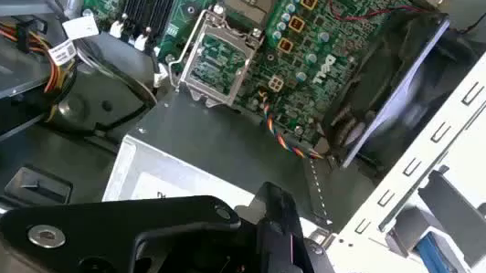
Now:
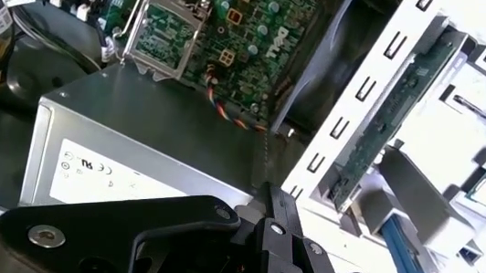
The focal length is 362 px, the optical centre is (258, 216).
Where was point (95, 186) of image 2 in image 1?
hidden
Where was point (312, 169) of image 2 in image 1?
[382, 203]
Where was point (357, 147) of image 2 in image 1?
hidden
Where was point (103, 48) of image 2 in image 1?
[156, 75]
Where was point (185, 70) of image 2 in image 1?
[236, 96]
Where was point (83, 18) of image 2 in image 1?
[141, 48]
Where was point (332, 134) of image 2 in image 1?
[404, 173]
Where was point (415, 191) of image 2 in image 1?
[456, 213]
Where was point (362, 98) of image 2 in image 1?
[436, 140]
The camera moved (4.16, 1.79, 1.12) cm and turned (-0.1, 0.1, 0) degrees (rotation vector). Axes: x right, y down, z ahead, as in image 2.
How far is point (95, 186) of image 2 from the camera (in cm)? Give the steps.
Match in image 1: hidden, so can't triangulate
Depth: about 22.1 cm
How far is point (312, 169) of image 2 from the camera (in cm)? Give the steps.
Match in image 1: (382, 203)
Lens distortion: small
Without the rotation = (382, 203) rotated by (0.1, -0.1, 0) degrees = (381, 202)
Disparity in x = 381 - 312 = 69 px
Pixels from centre = 381 - 258 = 123 px
Depth = (focal length * move right - pixels from centre * move ahead) / disparity = (362 * 4.16 - 123 * 1.12) / 69 = (1505.92 - 137.76) / 69 = 1368.16 / 69 = 19.8 cm
